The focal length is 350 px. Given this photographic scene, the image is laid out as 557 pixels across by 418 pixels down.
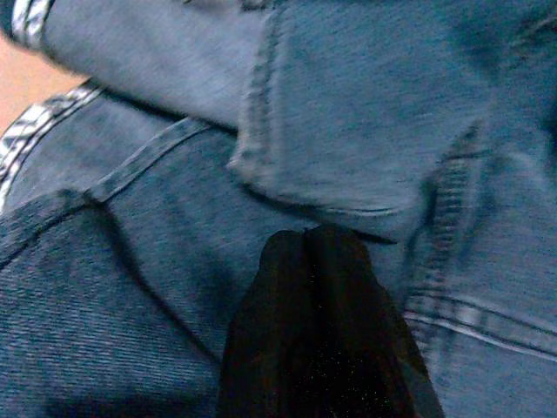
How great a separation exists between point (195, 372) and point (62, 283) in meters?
0.035

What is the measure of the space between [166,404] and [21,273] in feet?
0.137

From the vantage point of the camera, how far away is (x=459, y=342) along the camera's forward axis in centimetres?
9.9

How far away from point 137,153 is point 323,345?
7.9cm

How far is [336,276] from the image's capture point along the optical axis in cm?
7.0

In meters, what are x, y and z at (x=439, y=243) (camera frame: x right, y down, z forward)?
(0.051, 0.012, 0.109)

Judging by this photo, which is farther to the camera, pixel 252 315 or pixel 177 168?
pixel 177 168

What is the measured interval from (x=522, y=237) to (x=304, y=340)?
8.3 centimetres

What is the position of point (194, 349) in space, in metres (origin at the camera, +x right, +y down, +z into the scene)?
(-0.019, 0.034, 0.081)

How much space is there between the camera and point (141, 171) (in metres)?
0.105

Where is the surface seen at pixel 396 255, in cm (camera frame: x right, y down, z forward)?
(3.7, 1.6, 10.8)

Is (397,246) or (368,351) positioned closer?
(368,351)

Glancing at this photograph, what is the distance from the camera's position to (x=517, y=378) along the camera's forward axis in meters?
0.096

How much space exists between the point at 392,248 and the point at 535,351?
0.047 metres

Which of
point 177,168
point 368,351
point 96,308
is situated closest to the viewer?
point 368,351

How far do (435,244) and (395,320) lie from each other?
0.172ft

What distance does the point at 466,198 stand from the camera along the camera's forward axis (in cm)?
10.8

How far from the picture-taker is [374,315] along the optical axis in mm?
61

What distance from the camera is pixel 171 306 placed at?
3.37 inches

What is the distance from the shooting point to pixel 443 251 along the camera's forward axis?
0.354ft

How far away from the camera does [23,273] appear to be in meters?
0.074

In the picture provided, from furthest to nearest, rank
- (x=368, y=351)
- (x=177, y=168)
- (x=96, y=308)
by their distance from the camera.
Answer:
(x=177, y=168), (x=96, y=308), (x=368, y=351)
